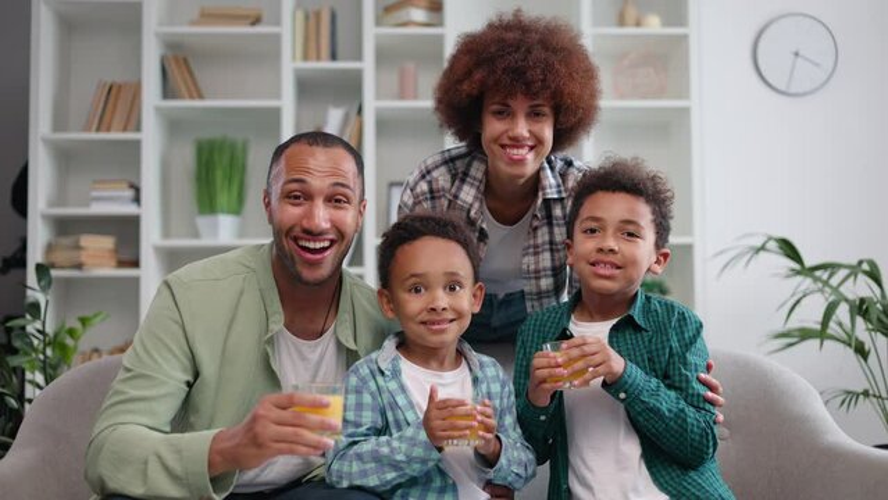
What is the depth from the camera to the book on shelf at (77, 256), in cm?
446.1
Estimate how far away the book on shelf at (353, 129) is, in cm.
457.0
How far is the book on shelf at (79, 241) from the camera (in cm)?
448.8
